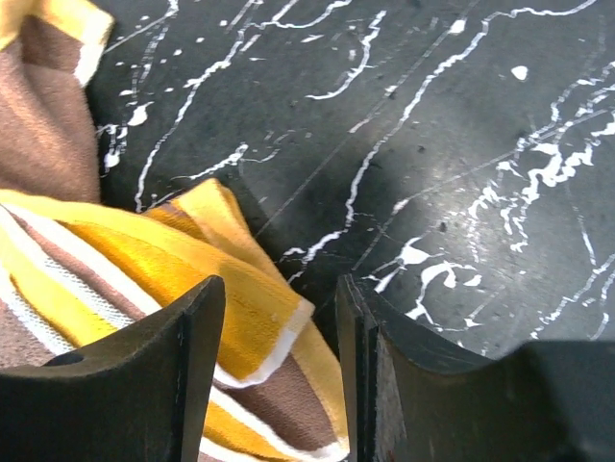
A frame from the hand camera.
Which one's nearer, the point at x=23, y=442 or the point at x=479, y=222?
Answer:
The point at x=23, y=442.
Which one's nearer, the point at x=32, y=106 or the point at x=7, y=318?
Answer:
The point at x=32, y=106.
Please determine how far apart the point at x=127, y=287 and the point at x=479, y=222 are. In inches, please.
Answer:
5.3 inches.
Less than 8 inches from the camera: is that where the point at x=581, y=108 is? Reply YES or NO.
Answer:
YES.
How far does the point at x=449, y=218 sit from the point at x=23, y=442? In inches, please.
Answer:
5.6 inches.
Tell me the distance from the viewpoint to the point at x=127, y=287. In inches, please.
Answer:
6.3 inches.
